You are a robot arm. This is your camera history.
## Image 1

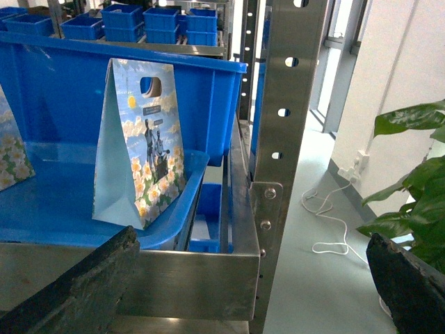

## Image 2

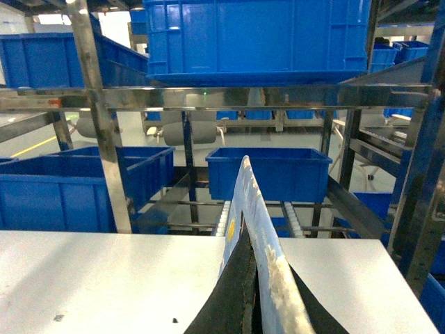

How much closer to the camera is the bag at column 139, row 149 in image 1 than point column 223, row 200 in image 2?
858 mm

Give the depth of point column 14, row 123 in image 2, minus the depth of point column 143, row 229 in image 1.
877 mm

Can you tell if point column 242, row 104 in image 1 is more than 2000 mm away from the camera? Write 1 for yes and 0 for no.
0

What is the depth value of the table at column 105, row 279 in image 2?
about 562 mm

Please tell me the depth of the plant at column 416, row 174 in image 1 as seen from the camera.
about 843 mm

